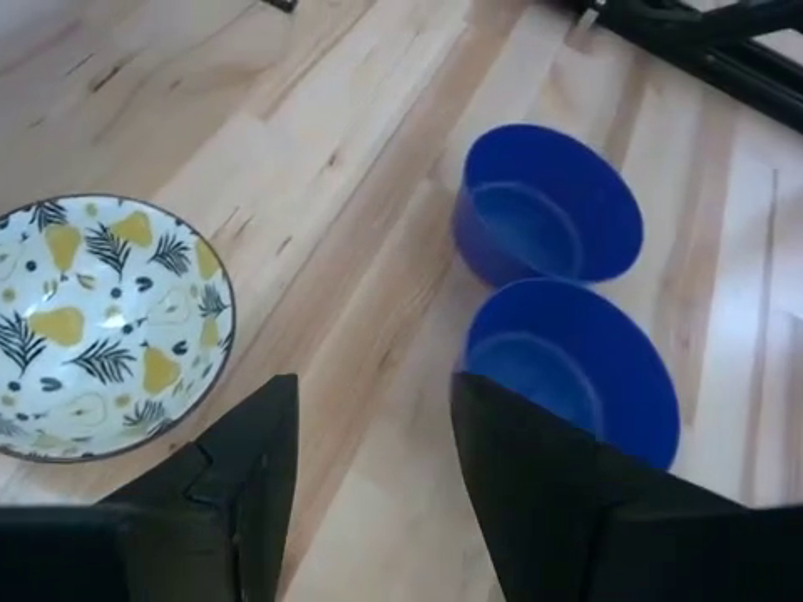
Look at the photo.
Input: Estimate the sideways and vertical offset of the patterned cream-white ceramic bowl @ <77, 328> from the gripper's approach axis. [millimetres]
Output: 137 mm left / 47 mm down
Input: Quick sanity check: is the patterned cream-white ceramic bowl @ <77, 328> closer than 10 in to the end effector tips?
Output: Yes
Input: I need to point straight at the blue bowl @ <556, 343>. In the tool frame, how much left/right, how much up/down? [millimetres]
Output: 126 mm right / 79 mm down
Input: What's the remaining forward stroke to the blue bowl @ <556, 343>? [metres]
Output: Roughly 0.206 m
